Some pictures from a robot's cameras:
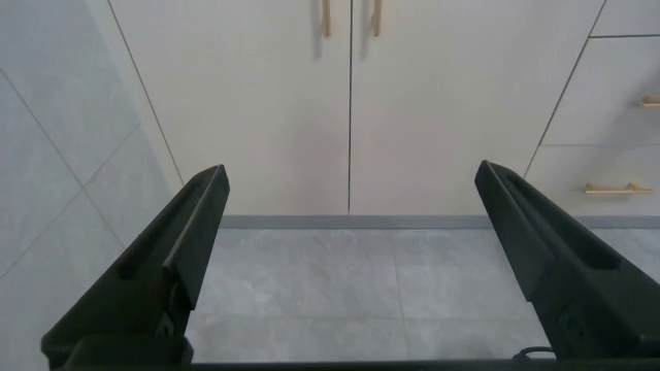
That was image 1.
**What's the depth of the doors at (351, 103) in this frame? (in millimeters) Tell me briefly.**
It's about 627 millimeters away.

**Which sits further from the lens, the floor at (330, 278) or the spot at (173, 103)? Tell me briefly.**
The floor at (330, 278), by depth.

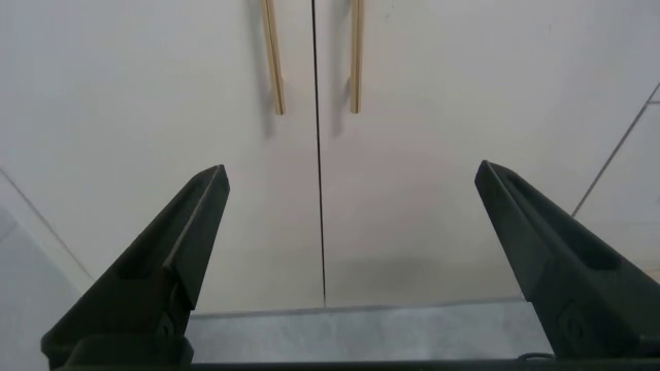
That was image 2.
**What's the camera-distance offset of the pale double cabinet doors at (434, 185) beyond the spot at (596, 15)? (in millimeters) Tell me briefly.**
That's about 134 millimeters.

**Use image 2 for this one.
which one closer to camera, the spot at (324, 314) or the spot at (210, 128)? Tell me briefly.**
The spot at (210, 128) is closest.

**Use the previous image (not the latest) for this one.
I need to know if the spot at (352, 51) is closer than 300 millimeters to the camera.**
No

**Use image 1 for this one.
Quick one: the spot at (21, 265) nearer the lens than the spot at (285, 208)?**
Yes

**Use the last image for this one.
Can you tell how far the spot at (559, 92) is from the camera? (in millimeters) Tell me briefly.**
351 millimeters or so.

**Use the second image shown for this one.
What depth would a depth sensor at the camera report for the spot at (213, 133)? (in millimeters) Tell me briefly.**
Close to 360 millimeters.

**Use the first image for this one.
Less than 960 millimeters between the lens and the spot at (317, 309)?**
Yes

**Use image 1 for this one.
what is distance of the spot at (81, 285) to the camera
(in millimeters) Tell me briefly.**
Somewhere near 501 millimeters.

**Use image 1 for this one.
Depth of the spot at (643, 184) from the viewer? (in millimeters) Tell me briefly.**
Close to 754 millimeters.

